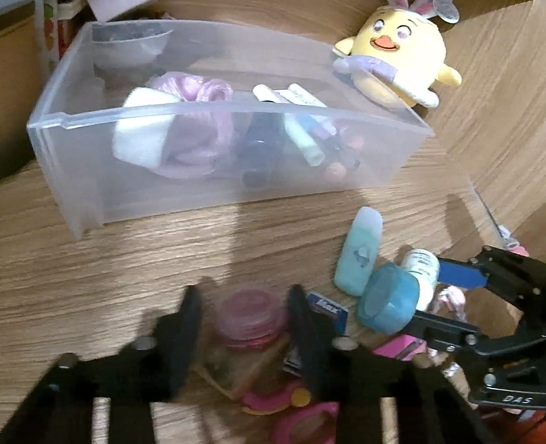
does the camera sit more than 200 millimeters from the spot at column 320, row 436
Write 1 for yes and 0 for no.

0

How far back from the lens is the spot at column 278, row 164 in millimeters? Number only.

151

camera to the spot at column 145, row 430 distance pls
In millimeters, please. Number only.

42

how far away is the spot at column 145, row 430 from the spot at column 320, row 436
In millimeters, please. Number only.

97

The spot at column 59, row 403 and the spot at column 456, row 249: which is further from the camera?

spot at column 456, row 249

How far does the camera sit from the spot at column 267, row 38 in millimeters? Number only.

220

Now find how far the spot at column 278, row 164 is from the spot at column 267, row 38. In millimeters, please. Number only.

165

